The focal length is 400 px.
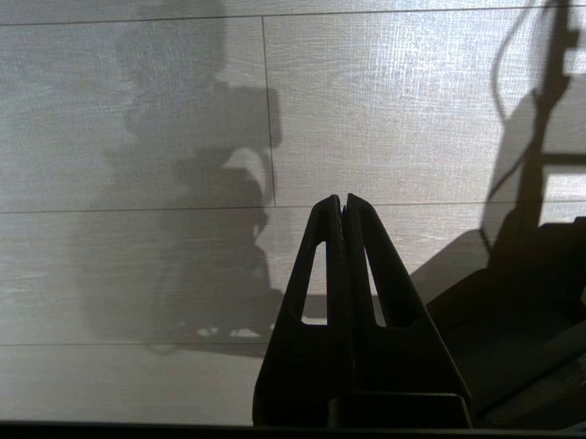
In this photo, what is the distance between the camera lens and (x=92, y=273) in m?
0.505

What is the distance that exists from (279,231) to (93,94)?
243mm

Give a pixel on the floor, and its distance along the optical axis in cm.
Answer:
(68, 378), 58.4 cm

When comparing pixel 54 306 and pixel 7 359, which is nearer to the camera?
pixel 54 306

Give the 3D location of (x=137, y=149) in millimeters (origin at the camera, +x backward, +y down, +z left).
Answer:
(-436, -76, 168)

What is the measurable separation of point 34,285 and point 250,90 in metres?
0.379

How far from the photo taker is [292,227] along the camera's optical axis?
1.512ft

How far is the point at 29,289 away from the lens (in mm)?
524

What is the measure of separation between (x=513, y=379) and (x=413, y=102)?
10.59 inches

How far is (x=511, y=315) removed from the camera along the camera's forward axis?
0.491 metres

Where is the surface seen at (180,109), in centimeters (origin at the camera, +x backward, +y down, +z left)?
(-41.6, -11.4, 11.6)

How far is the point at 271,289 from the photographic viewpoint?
0.497 m

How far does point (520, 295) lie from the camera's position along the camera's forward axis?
1.570 ft

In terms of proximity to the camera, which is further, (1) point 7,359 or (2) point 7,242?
(1) point 7,359

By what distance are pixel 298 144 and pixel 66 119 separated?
9.73 inches

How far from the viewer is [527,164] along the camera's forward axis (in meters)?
0.416

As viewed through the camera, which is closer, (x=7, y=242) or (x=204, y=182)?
(x=204, y=182)

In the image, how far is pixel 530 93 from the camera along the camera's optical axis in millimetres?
388
